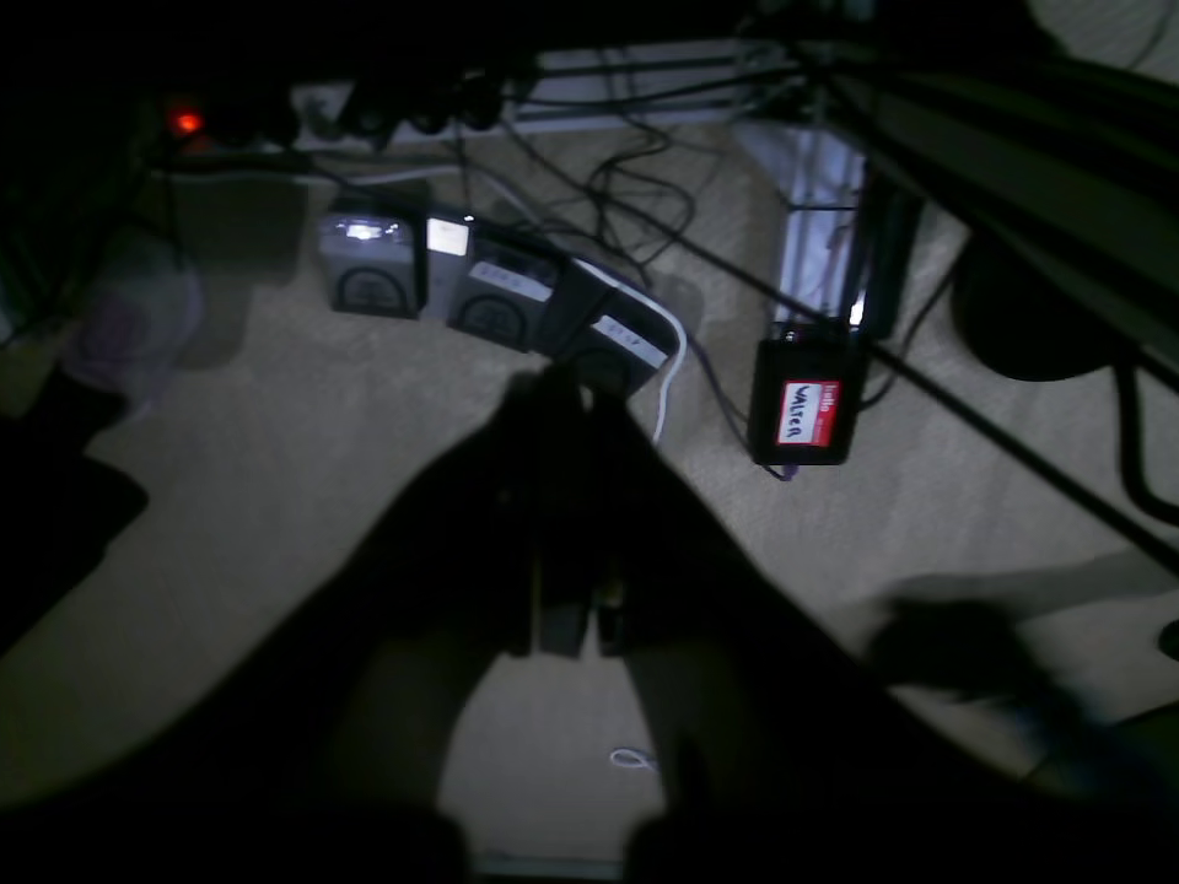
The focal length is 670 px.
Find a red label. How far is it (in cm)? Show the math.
Location: (809, 413)
Opposite edges: (803, 445), (814, 380)
Apparent span = sqrt((814 - 803)^2 + (445 - 380)^2) = 66 px
Actual span: about 6.8 cm
Distance from the camera = focal length * actual span / apparent span = 670 * 6.8 / 66 = 69.0 cm
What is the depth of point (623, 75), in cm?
50.1
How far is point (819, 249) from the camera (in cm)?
58.2
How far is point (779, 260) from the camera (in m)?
0.610
